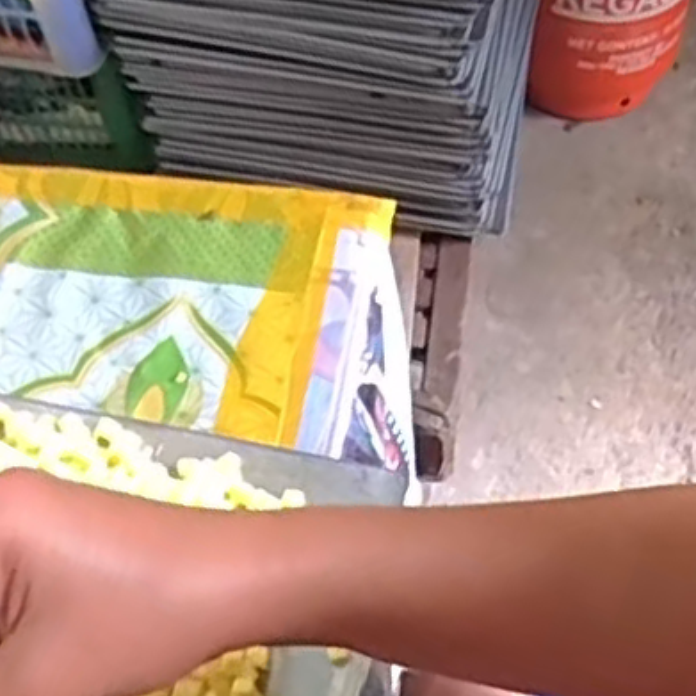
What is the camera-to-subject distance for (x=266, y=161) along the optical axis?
3.296 feet

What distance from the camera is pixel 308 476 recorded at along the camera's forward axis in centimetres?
55.4

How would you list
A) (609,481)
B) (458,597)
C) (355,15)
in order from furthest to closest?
1. (609,481)
2. (355,15)
3. (458,597)

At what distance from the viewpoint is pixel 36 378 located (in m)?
0.602

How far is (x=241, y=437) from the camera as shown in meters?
0.575

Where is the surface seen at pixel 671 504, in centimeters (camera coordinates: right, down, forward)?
(11.6, 5.6, 37.3)

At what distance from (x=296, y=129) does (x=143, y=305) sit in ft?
1.270

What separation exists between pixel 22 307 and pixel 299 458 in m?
0.194

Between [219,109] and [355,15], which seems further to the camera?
[219,109]

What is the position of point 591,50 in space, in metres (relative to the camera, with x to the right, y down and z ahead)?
(0.378, -0.461, 1.581)

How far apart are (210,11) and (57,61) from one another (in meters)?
0.157

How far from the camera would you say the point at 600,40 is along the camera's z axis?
155.8cm

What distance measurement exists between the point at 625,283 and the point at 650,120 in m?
0.347

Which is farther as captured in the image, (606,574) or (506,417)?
(506,417)

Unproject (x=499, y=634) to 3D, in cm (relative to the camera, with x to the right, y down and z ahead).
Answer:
(5.0, 9.3, 34.8)

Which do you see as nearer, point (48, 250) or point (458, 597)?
point (458, 597)

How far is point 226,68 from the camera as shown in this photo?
0.919 meters

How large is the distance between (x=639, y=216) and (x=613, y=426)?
382 millimetres

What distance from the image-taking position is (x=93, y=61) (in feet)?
3.088

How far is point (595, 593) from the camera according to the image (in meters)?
0.348

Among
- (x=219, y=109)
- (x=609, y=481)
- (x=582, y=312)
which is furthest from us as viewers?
(x=582, y=312)

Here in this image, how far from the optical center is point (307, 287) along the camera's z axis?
0.623 metres

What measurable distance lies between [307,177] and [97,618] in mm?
745
